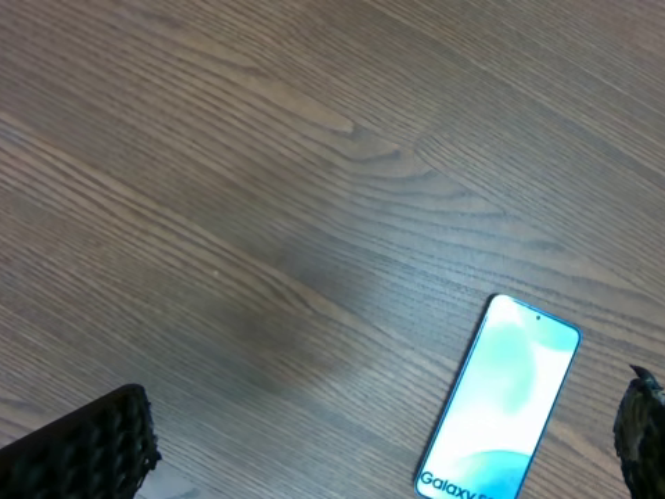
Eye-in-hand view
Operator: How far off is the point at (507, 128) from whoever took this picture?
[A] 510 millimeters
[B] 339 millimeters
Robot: [B] 339 millimeters
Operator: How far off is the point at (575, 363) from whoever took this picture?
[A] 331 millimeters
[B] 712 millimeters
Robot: [A] 331 millimeters
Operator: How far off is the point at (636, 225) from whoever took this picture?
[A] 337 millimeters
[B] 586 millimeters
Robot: [A] 337 millimeters
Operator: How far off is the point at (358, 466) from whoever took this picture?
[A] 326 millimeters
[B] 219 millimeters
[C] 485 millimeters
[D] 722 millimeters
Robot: [A] 326 millimeters
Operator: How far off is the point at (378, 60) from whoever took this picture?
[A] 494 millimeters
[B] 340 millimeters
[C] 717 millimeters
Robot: [B] 340 millimeters
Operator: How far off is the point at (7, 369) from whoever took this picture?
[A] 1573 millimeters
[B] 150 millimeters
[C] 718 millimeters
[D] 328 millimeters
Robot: [D] 328 millimeters
